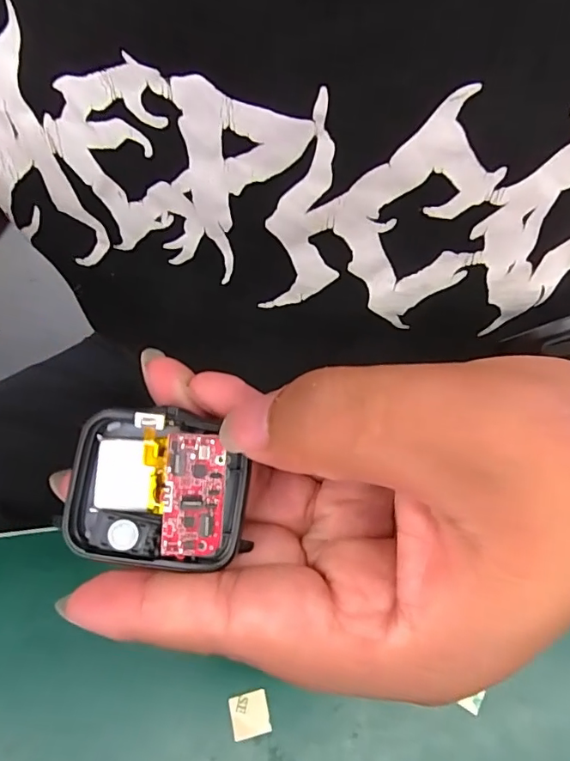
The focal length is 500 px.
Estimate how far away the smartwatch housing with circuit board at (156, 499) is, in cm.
12.4
